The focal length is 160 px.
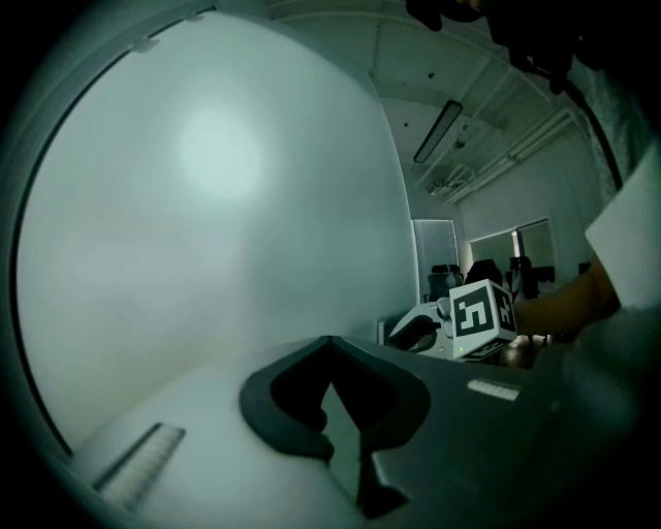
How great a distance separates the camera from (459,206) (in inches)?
113.03

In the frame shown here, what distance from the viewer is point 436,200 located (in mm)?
3050

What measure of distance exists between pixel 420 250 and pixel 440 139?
6.745 feet

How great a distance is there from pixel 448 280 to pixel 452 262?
0.89 meters

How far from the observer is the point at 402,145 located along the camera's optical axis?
2.49 m

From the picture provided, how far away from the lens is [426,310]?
0.760ft

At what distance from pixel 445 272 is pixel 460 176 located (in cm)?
194.6

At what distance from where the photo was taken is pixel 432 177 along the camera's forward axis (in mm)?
2774

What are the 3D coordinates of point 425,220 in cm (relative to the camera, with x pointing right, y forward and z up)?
(204.8, 302.6, 92.3)

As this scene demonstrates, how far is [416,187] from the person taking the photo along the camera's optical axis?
123.86 inches

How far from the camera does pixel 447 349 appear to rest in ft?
0.56

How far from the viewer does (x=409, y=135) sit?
220.0 centimetres

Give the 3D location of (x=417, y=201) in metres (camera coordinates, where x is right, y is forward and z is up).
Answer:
(1.950, 3.099, 1.369)

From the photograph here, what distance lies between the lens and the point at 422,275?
9.400ft

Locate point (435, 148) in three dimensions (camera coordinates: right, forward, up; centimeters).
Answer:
(152.1, 170.9, 167.2)
